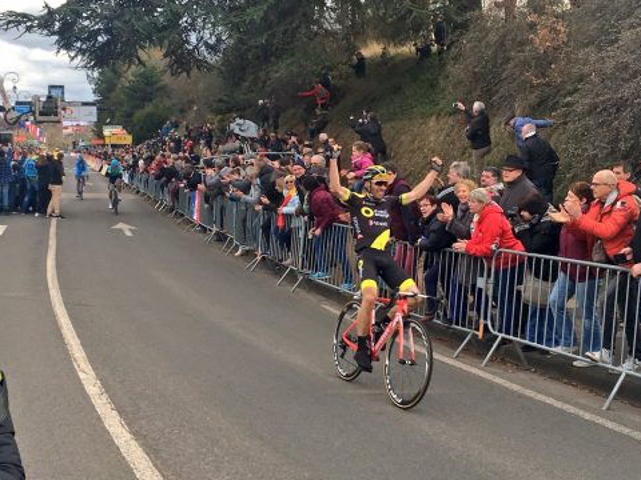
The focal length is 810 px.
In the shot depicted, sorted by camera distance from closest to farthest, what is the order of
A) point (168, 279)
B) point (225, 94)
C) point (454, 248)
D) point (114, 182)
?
point (454, 248) → point (168, 279) → point (114, 182) → point (225, 94)

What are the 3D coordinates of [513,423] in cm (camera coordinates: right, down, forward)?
(152, 145, 631)

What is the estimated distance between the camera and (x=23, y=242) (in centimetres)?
1849

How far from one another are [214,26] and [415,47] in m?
6.92

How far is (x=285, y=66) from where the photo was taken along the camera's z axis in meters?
26.3

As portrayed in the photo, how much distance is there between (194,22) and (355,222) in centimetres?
2113

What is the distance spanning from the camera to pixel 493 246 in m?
8.37

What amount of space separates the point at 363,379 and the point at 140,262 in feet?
29.1

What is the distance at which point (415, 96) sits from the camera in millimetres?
26700

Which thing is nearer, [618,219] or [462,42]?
[618,219]

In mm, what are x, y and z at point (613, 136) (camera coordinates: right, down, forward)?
(4784, -1691, 12951)

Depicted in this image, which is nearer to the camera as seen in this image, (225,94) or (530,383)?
(530,383)

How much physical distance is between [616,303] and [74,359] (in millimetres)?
5316

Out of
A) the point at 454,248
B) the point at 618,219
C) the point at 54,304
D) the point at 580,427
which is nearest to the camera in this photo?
the point at 580,427

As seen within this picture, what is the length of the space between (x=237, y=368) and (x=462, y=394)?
7.39 feet

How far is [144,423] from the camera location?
6269 millimetres

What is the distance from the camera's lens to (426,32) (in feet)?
85.9

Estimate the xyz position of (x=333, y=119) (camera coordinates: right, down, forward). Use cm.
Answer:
(50, -468, 3127)

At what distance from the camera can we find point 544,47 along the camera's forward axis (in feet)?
56.5

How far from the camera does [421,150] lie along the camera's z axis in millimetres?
23598

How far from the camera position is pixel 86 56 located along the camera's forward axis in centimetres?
2860

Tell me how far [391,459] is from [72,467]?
2.11 metres

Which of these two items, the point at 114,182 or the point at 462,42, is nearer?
the point at 462,42
